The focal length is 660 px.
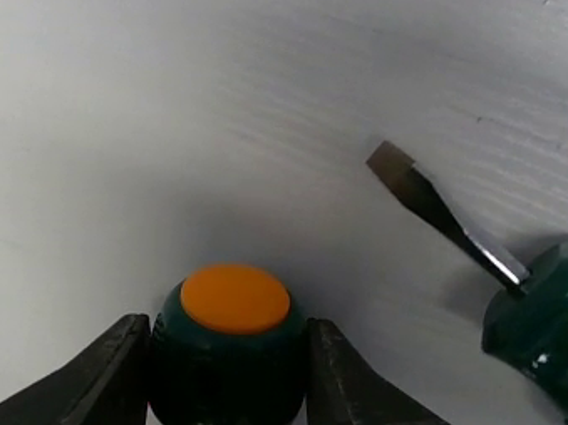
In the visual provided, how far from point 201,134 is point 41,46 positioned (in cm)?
4.1

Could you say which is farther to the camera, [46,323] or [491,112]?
[46,323]

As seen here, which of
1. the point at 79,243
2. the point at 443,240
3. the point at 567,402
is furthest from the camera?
the point at 79,243

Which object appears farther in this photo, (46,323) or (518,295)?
(46,323)

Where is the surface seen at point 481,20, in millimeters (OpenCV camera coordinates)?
(35, -34, 122)

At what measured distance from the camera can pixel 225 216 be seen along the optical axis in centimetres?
14.7

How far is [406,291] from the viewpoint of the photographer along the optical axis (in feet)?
0.47

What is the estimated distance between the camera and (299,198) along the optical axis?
0.14 metres

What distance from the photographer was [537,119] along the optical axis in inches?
4.95

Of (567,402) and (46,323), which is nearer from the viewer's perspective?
(567,402)

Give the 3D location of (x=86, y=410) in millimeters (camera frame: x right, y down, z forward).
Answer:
(-27, 27, 88)

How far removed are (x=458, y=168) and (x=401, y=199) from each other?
0.01 m

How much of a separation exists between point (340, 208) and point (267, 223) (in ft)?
0.06

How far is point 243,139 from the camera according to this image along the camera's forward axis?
0.460 feet

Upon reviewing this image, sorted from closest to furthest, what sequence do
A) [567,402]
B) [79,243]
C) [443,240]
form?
[567,402]
[443,240]
[79,243]

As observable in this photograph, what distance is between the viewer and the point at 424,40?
0.412ft

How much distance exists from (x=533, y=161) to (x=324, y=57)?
4.5cm

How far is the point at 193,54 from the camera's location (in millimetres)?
137

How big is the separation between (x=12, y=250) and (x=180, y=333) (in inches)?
2.52

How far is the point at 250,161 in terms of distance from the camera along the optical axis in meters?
0.14

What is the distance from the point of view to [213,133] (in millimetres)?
141

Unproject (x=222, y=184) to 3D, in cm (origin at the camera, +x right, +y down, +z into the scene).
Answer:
(-1.4, -0.6, 14.5)

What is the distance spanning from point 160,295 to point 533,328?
0.09 meters
